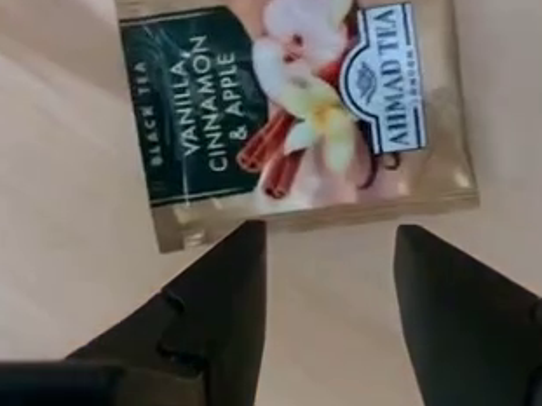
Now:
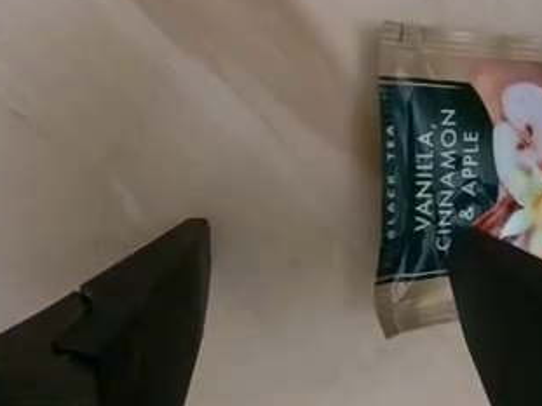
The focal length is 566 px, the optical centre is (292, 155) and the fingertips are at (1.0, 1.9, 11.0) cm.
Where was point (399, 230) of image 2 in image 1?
[168, 157]
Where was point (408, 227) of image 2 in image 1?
[179, 153]
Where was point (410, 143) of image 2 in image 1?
[166, 75]
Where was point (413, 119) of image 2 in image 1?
[166, 52]
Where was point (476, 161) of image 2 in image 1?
[237, 81]
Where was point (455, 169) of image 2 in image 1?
[216, 93]
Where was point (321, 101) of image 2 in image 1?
[90, 51]
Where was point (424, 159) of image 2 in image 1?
[180, 88]
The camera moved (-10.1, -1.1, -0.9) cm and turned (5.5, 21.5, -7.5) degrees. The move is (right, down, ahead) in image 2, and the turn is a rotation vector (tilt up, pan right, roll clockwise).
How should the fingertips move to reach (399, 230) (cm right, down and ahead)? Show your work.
Same point in image 1: (168, 157)
Lens distortion: small
Corrected for the turn = (168, 157) rotated by (-5.5, -21.5, 7.5) degrees = (-91, 182)
Parallax in x = -91 - 399 = -490 px
Pixels from centre = -91 - 292 = -383 px
Depth = (focal length * move right - pixels from centre * move ahead) / parallax = (566 * (-10.1) - (-383) * (-0.9)) / (-490) = (-5716.6 - 344.7) / (-490) = -6061.3 / (-490) = 12.4 cm
Right of the camera = (x - centre x) * depth / focal length = (399 - 292) * 12.4 / 566 = 2.3 cm
Down from the camera = (y - centre y) * depth / focal length = (230 - 155) * 12.4 / 566 = 1.6 cm
Offset = (right, down, depth) - fingertips = (2.3, 1.6, 12.4) - (1.0, 1.9, 11.0) = (1.3, -0.3, 1.4) cm
Would closing now pinch that exact spot? maybe
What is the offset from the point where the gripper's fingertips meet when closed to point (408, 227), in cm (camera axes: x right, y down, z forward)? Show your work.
Same point in image 1: (179, 153)
Lens distortion: small
Corrected for the turn = (179, 153) rotated by (-5.5, -21.5, 7.5) degrees = (-75, 179)
Parallax in x = -75 - 408 = -483 px
Pixels from centre = -75 - 292 = -367 px
Depth = (focal length * move right - pixels from centre * move ahead) / parallax = (566 * (-10.1) - (-367) * (-0.9)) / (-483) = (-5716.6 - 330.3) / (-483) = -6046.9 / (-483) = 12.5 cm
Right of the camera = (x - centre x) * depth / focal length = (408 - 292) * 12.5 / 566 = 2.6 cm
Down from the camera = (y - centre y) * depth / focal length = (227 - 155) * 12.5 / 566 = 1.6 cm
Offset = (right, down, depth) - fingertips = (2.6, 1.6, 12.5) - (1.0, 1.9, 11.0) = (1.6, -0.3, 1.5) cm
Would closing now pinch that exact spot? no
